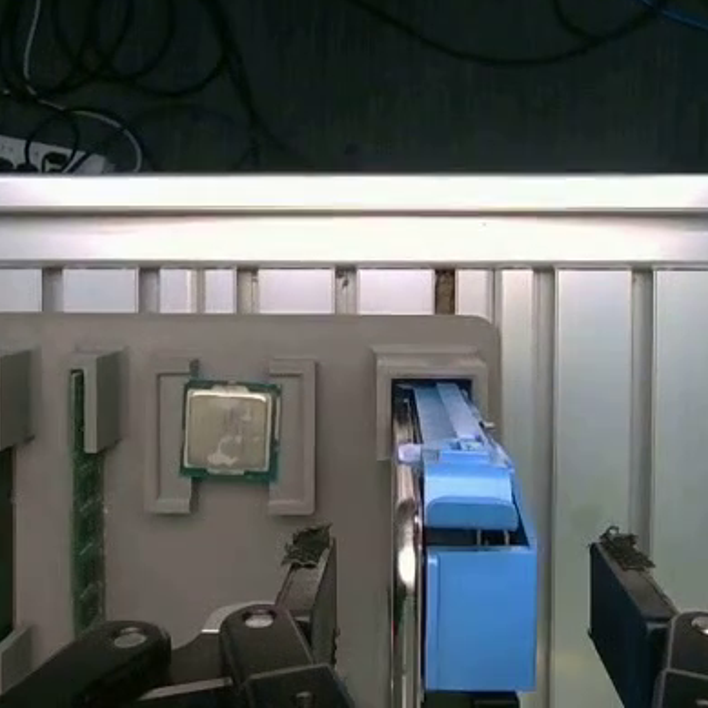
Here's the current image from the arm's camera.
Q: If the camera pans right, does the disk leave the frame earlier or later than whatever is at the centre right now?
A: later
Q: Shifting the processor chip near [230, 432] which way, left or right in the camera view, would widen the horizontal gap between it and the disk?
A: left
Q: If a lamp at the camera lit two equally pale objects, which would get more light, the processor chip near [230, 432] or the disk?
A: the disk
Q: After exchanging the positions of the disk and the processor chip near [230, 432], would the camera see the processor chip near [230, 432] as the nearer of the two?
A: yes
